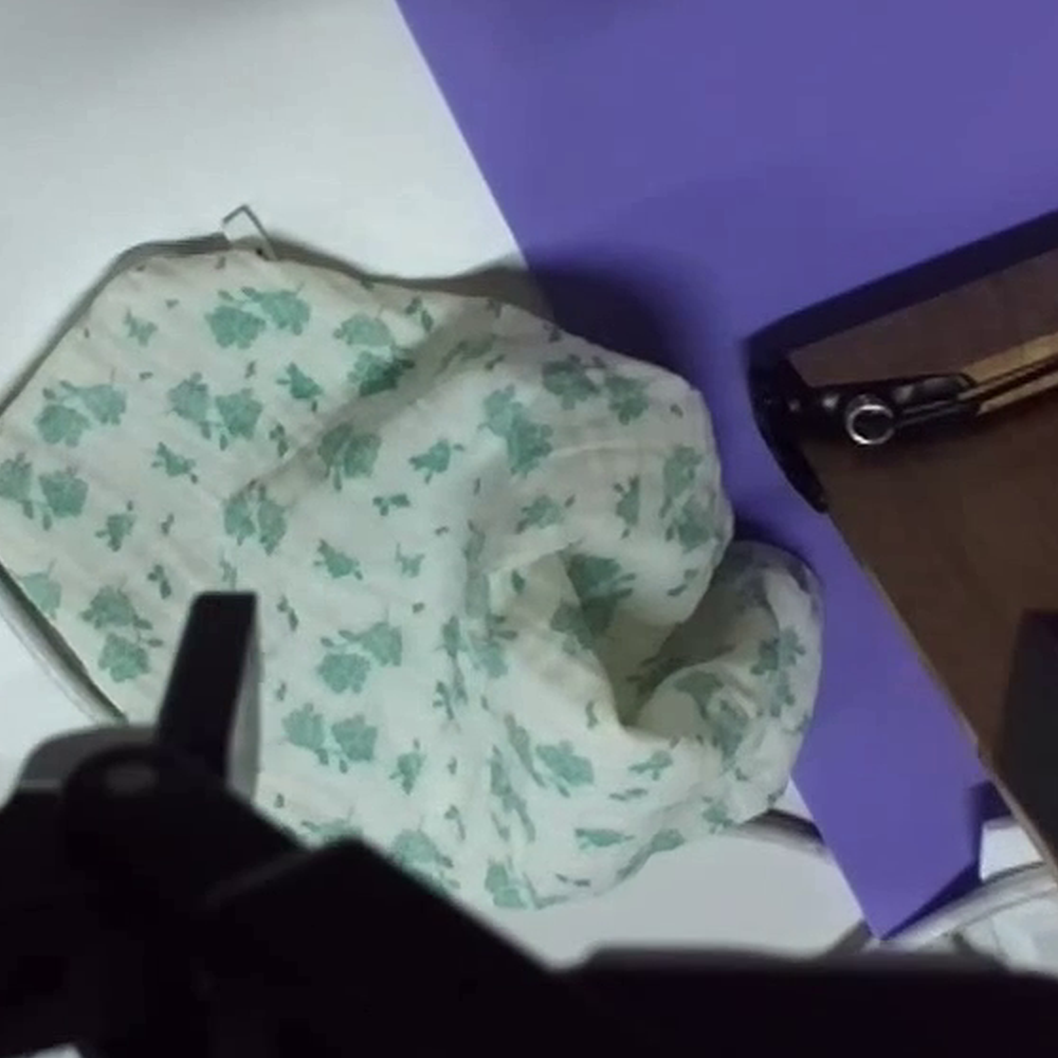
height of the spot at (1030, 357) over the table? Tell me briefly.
Its height is 0.045 m.
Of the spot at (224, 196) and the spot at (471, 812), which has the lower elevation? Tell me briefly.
It's the spot at (224, 196).
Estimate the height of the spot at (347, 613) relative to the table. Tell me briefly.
Its height is 0.038 m.
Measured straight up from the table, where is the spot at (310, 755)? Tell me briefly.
Its height is 0.036 m.
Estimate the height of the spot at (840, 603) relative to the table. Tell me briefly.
Its height is 0.000 m.
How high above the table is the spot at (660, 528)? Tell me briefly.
It's 0.060 m up.
